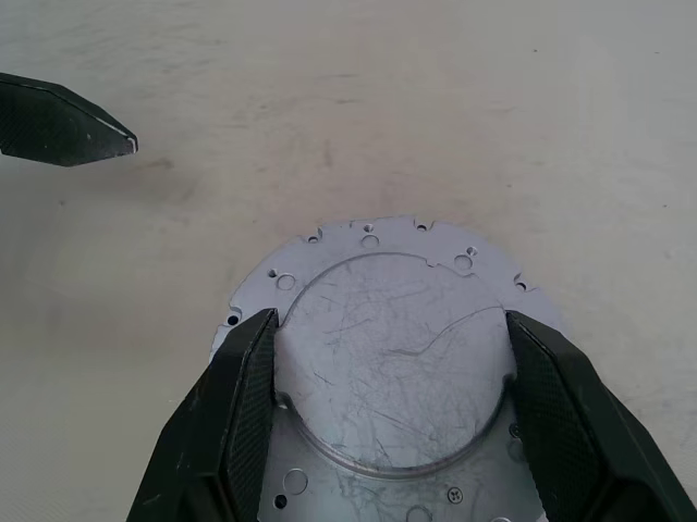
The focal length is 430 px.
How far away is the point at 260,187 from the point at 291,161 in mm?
20

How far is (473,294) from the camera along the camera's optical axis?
4.13 inches

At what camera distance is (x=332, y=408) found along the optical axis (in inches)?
3.57

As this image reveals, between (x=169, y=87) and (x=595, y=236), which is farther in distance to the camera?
(x=169, y=87)

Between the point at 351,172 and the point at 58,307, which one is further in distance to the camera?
the point at 351,172

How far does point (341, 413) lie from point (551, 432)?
4.0 cm

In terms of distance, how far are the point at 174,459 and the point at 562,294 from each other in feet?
0.439

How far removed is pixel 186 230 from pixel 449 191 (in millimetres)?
108

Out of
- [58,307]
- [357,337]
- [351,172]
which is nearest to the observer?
[357,337]

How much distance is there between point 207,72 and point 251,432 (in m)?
0.215

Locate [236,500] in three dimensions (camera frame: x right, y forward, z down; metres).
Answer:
(-0.016, 0.066, 0.038)

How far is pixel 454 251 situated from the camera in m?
0.116

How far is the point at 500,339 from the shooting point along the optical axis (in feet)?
0.323

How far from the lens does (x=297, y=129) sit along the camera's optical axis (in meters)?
0.205

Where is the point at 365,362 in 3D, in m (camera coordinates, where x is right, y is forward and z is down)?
(0.005, 0.096, 0.024)

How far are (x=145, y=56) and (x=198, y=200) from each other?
125 millimetres

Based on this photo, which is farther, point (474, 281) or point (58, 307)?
point (58, 307)

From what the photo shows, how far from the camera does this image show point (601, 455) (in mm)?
63

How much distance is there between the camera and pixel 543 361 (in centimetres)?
8.4

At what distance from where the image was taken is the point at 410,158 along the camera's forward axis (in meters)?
0.192

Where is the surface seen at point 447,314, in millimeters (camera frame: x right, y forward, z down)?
(25, 101, 14)

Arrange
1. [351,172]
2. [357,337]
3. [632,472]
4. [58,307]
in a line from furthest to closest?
[351,172]
[58,307]
[357,337]
[632,472]

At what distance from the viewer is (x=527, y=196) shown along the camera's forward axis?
177mm
